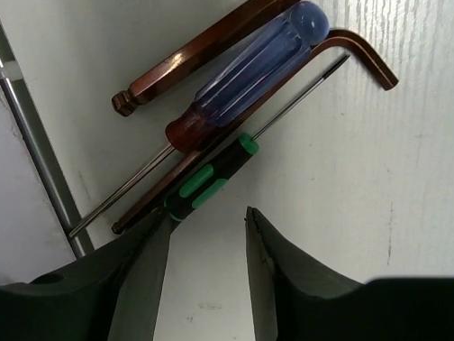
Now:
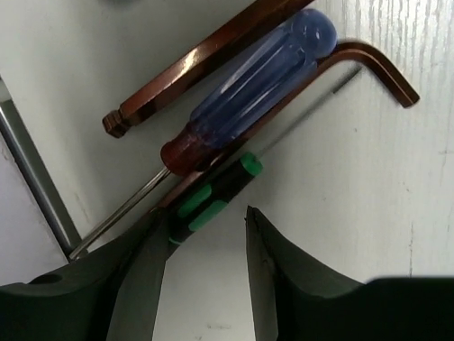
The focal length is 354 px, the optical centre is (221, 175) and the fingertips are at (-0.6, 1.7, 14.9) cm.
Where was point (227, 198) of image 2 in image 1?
[227, 175]
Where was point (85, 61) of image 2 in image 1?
[98, 43]
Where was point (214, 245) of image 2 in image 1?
[208, 229]
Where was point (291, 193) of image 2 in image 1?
[284, 172]
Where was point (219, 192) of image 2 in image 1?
[220, 170]
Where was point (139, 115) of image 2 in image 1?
[146, 95]
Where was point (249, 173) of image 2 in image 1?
[248, 152]
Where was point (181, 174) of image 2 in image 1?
[184, 151]
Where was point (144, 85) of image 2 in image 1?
[154, 66]
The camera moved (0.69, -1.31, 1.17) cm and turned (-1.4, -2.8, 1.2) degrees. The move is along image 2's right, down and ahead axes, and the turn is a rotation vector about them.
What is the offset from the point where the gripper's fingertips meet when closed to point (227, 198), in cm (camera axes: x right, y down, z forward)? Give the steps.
In image 1: (227, 175)
Lens distortion: small
Without the rotation = (227, 175) rotated by (1.4, 2.8, -1.2) degrees = (244, 166)
Shift in y = 166 - 198 = -32 px
Pixels from centre = 166 - 175 = -9 px
Depth = (focal length * move down - pixels from centre * move ahead) / shift = (354 * (-1.31) - (-9) * 1.17) / (-32) = (-463.74 - (-10.53)) / (-32) = -453.21 / (-32) = 14.2 cm
Right of the camera = (x - centre x) * depth / focal length = (227 - 221) * 14.2 / 354 = 0.2 cm
Down from the camera = (y - centre y) * depth / focal length = (198 - 175) * 14.2 / 354 = 0.9 cm
From the fingertips = (right, down, depth) - fingertips = (0.2, 0.9, 14.2) - (-0.6, 1.7, 14.9) = (0.8, -0.8, -0.7) cm
Would closing now pinch that exact spot? maybe
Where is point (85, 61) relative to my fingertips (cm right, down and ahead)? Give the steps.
In image 1: (98, 43)
Lens distortion: small
Without the rotation = (98, 43) rotated by (1.4, 2.8, -1.2) degrees = (113, 38)
Shift in x = 113 - 85 = 28 px
Pixels from centre = 113 - 221 = -108 px
Depth = (focal length * move right - pixels from centre * move ahead) / shift = (354 * 0.69 - (-108) * 1.17) / 28 = (244.26 - (-126.36)) / 28 = 370.62 / 28 = 13.2 cm
Right of the camera = (x - centre x) * depth / focal length = (85 - 221) * 13.2 / 354 = -5.1 cm
Down from the camera = (y - centre y) * depth / focal length = (61 - 175) * 13.2 / 354 = -4.3 cm
From the fingertips = (right, down, depth) - fingertips = (-5.1, -4.3, 13.2) - (-0.6, 1.7, 14.9) = (-4.5, -6.0, -1.7) cm
Would closing now pinch that exact spot? no
